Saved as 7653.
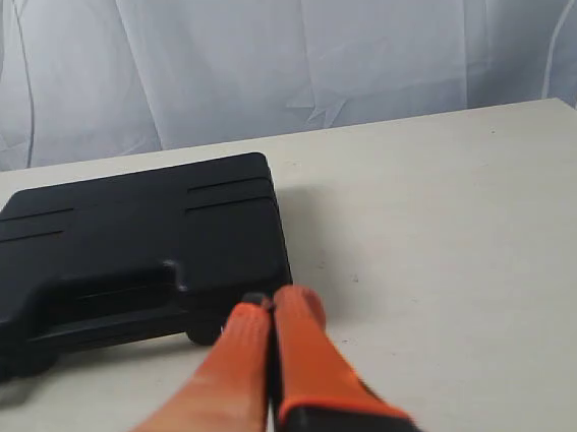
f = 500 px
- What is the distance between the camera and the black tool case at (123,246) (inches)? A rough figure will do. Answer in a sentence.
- It's 16 in away.
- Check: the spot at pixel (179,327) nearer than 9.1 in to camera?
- no
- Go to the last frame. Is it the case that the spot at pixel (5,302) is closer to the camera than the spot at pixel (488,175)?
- yes
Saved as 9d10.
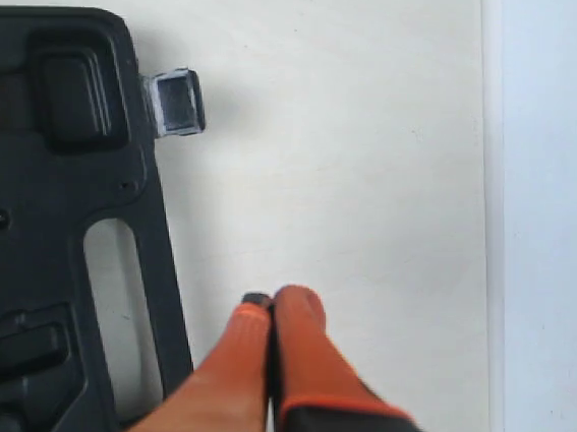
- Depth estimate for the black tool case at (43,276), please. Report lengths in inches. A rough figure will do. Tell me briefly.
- Estimated at 7 in.
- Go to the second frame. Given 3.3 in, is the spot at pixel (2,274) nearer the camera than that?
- no
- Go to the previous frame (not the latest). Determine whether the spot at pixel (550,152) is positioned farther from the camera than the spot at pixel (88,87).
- no
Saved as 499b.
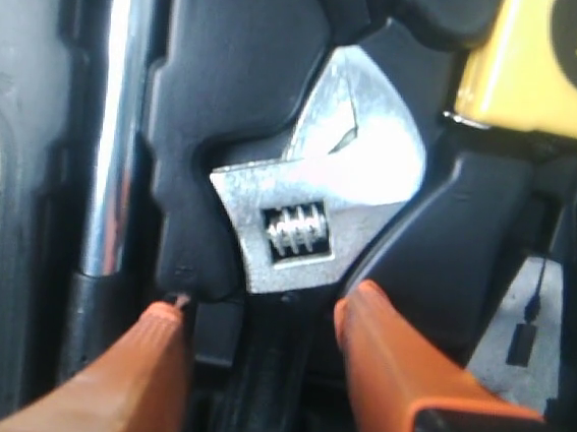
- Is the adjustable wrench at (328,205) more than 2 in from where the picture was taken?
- yes
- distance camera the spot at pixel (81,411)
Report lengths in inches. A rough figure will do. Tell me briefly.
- 3 in.
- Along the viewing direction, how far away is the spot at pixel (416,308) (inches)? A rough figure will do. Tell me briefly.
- Depth: 4 in.
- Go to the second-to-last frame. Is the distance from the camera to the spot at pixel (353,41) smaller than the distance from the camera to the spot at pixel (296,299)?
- no
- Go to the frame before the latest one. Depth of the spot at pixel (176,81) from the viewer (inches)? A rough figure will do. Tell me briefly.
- 7 in or so.
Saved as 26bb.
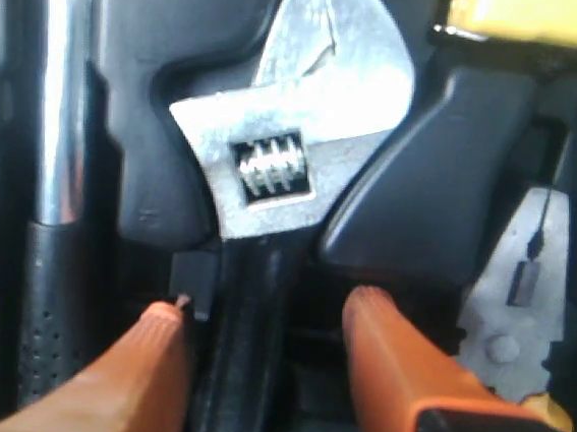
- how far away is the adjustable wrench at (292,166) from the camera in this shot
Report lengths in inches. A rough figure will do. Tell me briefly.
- Around 4 in.
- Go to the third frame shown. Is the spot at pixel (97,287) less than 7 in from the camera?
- yes
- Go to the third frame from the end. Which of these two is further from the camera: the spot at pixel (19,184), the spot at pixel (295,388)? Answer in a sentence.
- The spot at pixel (19,184) is the more distant one.
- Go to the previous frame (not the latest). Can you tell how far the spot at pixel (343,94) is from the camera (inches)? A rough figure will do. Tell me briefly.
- Approximately 4 in.
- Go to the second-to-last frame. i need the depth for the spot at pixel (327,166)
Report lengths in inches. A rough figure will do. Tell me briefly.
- Roughly 4 in.
